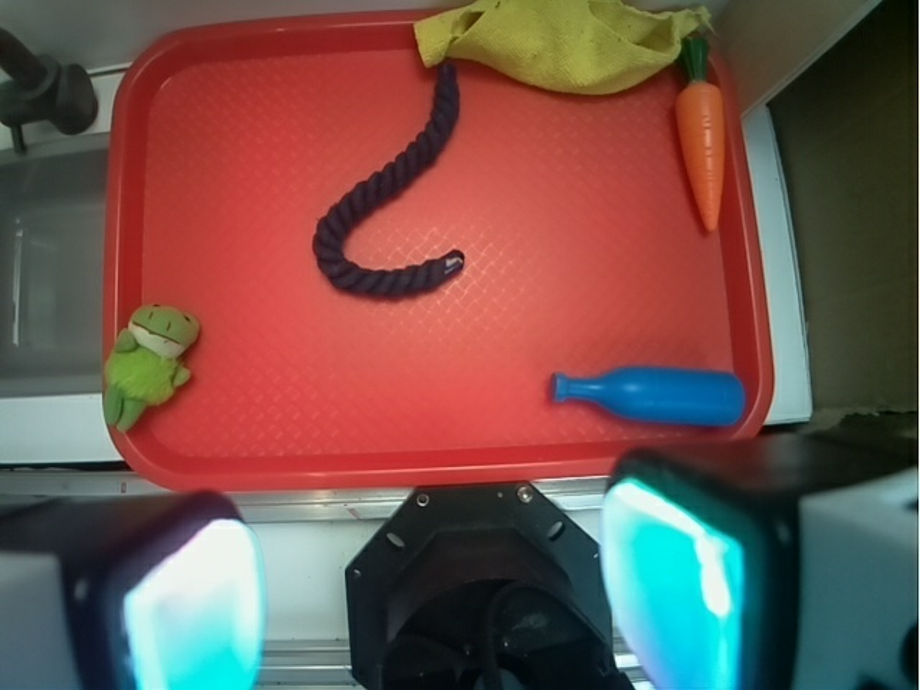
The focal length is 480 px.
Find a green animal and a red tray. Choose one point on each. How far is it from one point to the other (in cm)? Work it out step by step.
Green animal: at (148, 361), depth ≈ 26.7 cm
Red tray: at (577, 430), depth ≈ 30.0 cm
Difference in the image plane ≈ 25.9 cm
Depth difference = 30.0 - 26.7 = 3.3 cm
Straight-line distance = sqrt(difference in the image plane^2 + depth difference^2) = sqrt(25.9^2 + 3.3^2) = 26.1 cm
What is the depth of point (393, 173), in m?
0.299
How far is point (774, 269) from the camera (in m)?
0.317
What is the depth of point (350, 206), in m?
0.294
